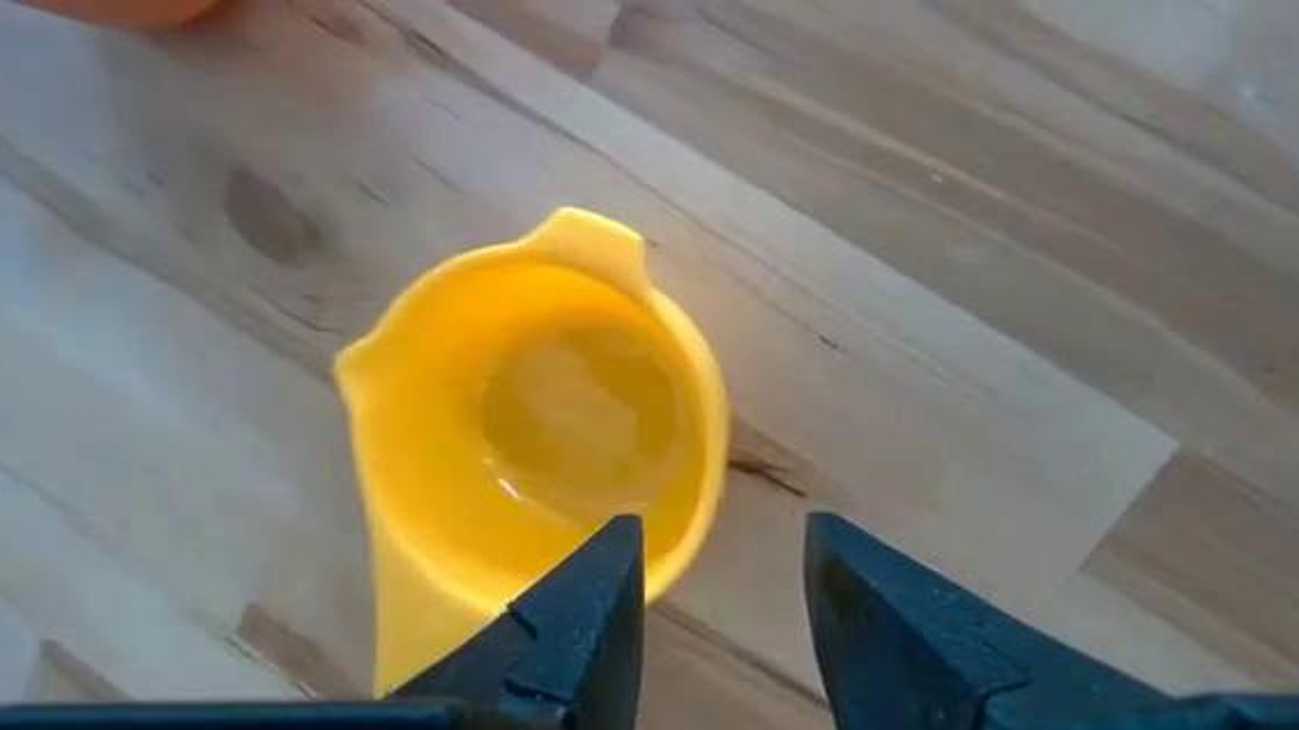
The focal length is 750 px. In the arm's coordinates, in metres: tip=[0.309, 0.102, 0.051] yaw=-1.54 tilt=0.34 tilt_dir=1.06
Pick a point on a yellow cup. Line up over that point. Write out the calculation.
Yellow cup: at (533, 383)
Spot straight below the gripper: (788, 451)
Error right in the image ≈ -0.057 m
Error up in the image ≈ 0.014 m
Image right, in the arm's axes = (cos(yaw), sin(yaw)) = (cos(-1.54), sin(-1.54)) = (0.031, -1.000)
Image up, in the arm's axes = (-sin(yaw), cos(yaw)) = (1.000, 0.031)
Move = error right × image right + error up × image up = -0.057 × (0.031, -1.000) + 0.014 × (1.000, 0.031) = (0.012, 0.057) m
New position = tip + move = (0.309, 0.102) + (0.012, 0.057) = (0.321, 0.159) m
Length of the move = √(0.012² + 0.057²) = 0.058 m
Lined up to begin with (within 0.02 m)? 0.058 ≥ 0.02, so no
